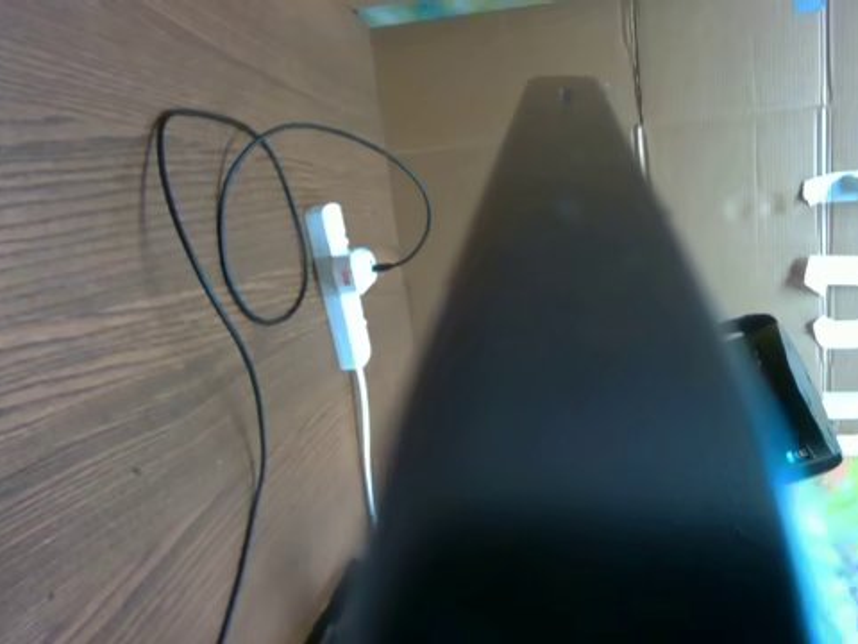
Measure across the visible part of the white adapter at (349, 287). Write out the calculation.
Actual span ≈ 20.7 cm
Endpoints: (331, 203), (366, 361)
Apparent span = sqrt((366 - 331)^2 + (361 - 203)^2) = 162 px
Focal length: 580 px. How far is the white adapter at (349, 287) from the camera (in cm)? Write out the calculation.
Depth = focal length * actual span / apparent span = 580 * 20.7 / 162 = 74.1 cm
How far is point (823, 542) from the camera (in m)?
1.123
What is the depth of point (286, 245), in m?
0.624
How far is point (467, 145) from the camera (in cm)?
101.3
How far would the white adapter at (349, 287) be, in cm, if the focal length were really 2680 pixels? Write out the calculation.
Depth = focal length * actual span / apparent span = 2680 * 20.7 / 162 = 342.4 cm
